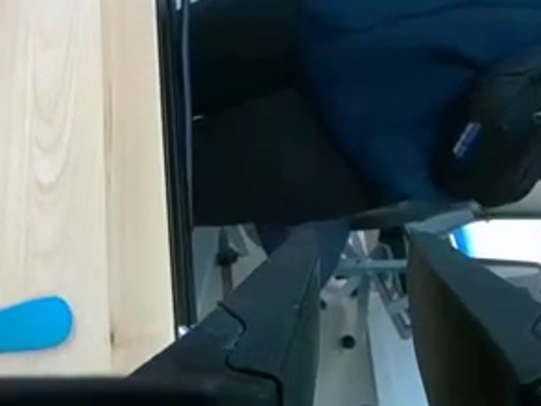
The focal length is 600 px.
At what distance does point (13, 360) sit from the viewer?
24.5 cm

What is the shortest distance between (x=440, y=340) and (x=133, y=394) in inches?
2.23

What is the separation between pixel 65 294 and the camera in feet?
0.897

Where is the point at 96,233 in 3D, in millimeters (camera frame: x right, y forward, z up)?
(-83, 296, -14)

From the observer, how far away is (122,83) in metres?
0.333

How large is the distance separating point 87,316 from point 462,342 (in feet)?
0.772

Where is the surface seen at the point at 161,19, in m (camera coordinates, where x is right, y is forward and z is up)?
(-0.069, 0.379, 0.117)

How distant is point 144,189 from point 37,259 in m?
0.085

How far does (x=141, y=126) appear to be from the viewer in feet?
1.119

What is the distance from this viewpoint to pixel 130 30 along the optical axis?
1.135ft

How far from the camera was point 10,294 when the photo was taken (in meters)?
0.246

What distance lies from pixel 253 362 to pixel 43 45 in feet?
0.848

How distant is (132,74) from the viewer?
34.1 centimetres

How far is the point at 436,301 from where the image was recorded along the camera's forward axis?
0.281 ft

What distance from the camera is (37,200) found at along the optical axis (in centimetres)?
26.7

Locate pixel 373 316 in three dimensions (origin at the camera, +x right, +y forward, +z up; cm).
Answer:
(59.5, 342.8, -64.2)

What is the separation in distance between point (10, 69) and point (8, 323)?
0.107 meters

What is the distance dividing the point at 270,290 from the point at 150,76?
298mm
